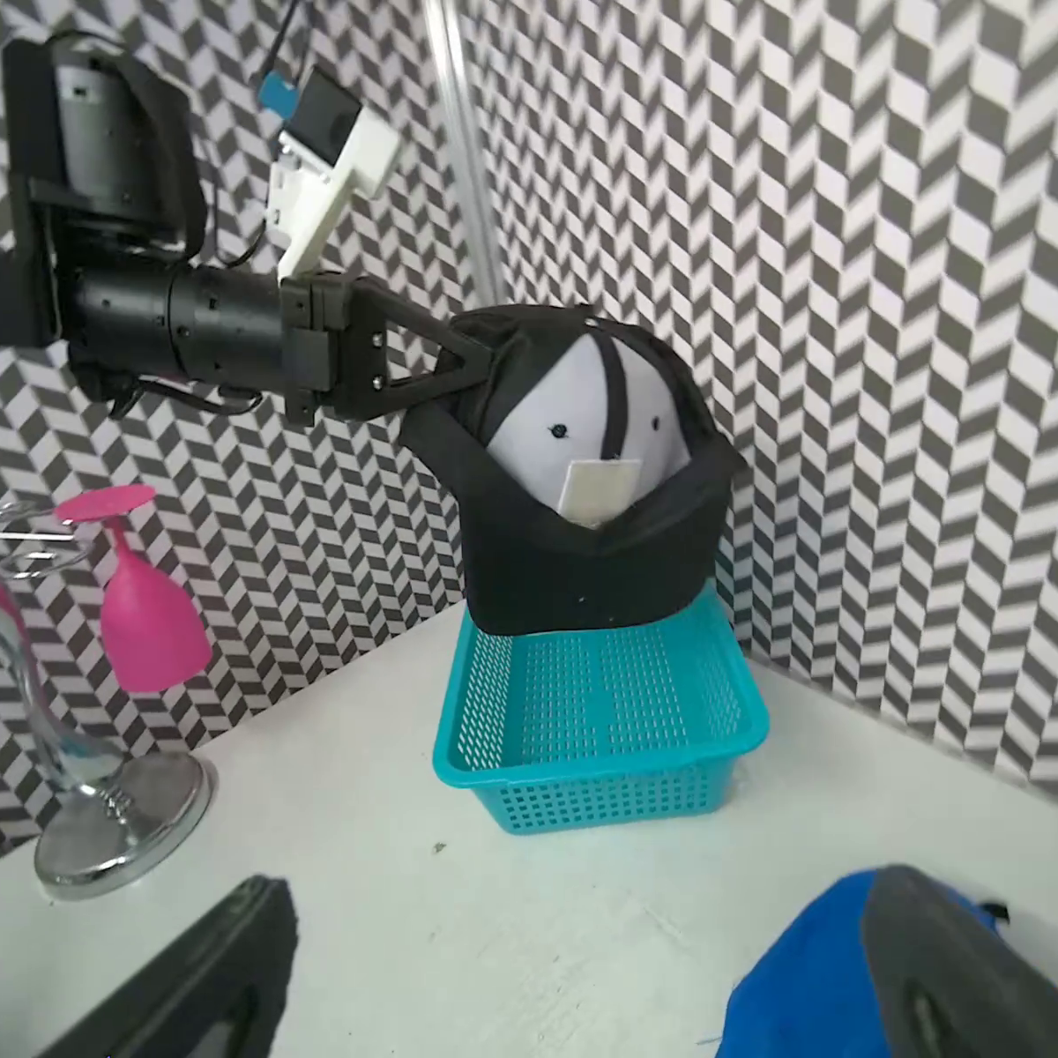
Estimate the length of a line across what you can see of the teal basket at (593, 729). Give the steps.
Real size ≈ 26.3 cm
Edge pixels: (438, 732), (758, 692)
Apparent size = √((758 - 438)² + (732 - 692)²) = 322 px
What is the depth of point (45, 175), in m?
0.26
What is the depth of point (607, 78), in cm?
54.4
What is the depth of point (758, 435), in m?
0.56
